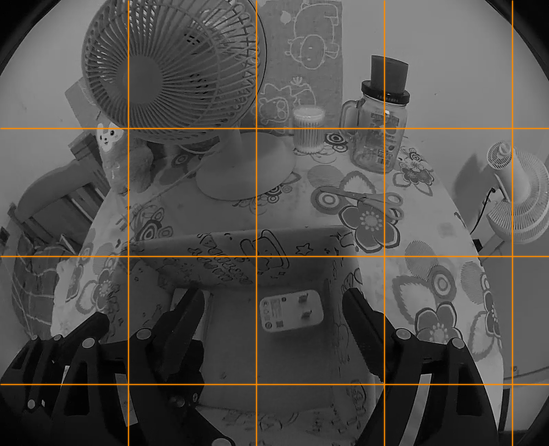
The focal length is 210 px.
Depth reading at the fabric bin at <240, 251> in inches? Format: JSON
{"answer_in": 6.5}

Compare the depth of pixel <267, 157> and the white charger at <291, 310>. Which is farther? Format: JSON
{"answer": "pixel <267, 157>"}

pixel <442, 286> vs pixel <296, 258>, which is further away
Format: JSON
{"answer": "pixel <442, 286>"}

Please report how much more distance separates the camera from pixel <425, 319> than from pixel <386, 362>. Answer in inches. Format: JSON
{"answer_in": 4.7}

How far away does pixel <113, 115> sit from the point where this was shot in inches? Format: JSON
{"answer_in": 6.7}

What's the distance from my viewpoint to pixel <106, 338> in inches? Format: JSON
{"answer_in": 4.6}

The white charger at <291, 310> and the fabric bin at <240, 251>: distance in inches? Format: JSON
{"answer_in": 2.4}

